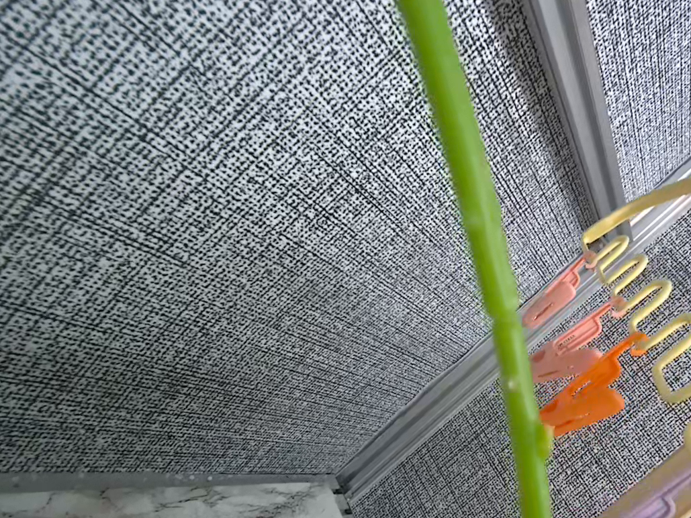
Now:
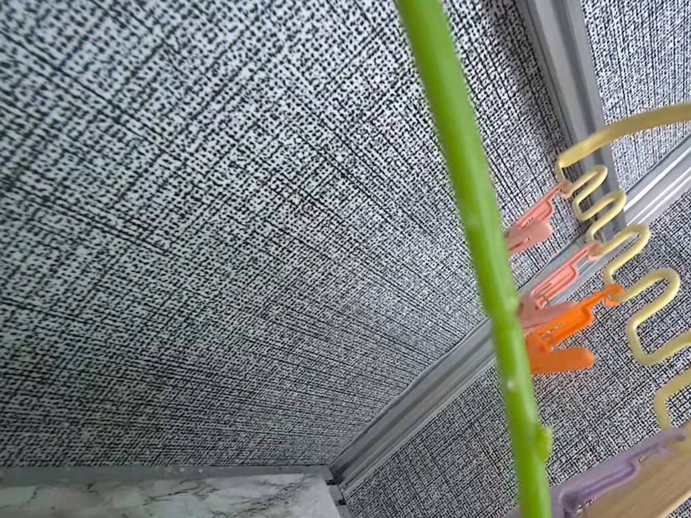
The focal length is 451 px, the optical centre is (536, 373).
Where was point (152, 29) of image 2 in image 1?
[180, 52]
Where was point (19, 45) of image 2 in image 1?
[54, 68]
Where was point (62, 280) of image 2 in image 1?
[84, 290]
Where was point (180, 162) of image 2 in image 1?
[201, 177]
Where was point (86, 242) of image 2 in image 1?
[108, 254]
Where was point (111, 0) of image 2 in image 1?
[142, 25]
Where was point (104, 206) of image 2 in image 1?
[127, 220]
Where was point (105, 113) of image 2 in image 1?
[132, 131]
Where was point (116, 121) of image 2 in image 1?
[142, 139]
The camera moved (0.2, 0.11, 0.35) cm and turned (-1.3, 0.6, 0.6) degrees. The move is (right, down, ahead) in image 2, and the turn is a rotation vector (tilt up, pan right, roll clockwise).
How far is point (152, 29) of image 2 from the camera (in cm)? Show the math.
Same point in image 1: (180, 52)
Lens distortion: small, but non-square pixels can throw off triangulation
Depth by eye ~ 20.8 cm
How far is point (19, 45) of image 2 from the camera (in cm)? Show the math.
Same point in image 1: (54, 68)
Lens distortion: small, but non-square pixels can throw off triangulation
Depth by eye ~ 18.8 cm
